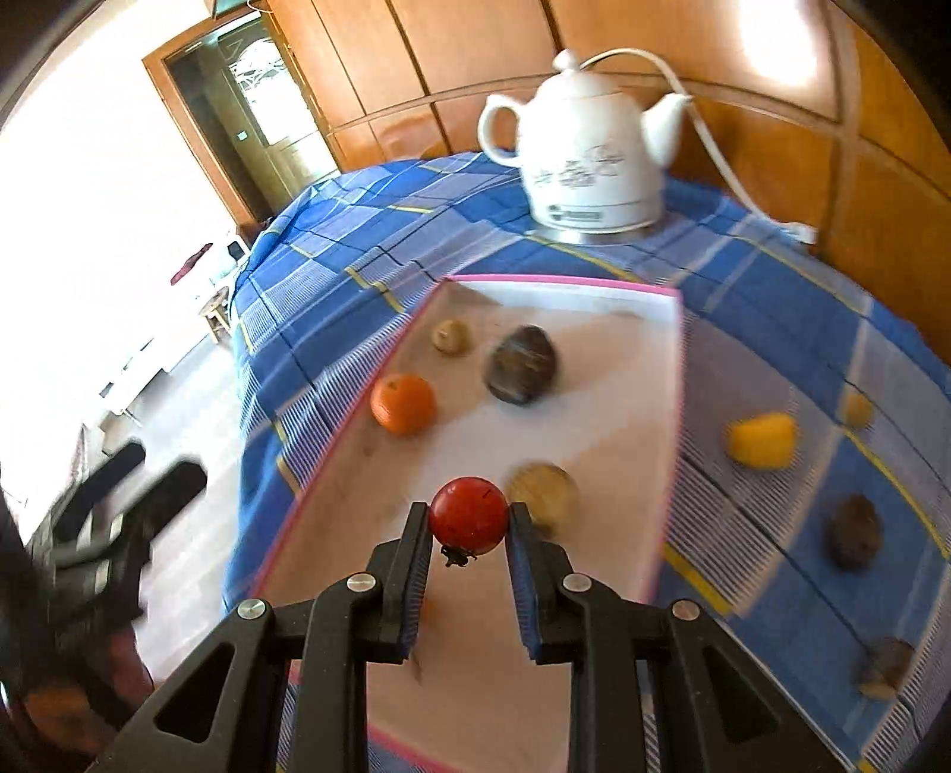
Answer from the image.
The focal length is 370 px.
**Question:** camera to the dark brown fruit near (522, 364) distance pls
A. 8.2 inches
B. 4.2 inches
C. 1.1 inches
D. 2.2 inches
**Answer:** A. 8.2 inches

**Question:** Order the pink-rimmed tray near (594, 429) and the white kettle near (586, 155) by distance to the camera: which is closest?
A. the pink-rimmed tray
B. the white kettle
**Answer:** A. the pink-rimmed tray

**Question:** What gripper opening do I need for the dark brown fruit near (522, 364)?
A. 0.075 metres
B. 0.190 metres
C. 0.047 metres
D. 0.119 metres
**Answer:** C. 0.047 metres

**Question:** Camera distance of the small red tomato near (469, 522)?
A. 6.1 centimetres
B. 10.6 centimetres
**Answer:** B. 10.6 centimetres

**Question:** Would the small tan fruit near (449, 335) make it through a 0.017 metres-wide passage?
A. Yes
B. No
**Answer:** B. No

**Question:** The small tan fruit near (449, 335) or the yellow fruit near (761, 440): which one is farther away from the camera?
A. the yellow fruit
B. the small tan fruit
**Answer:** B. the small tan fruit

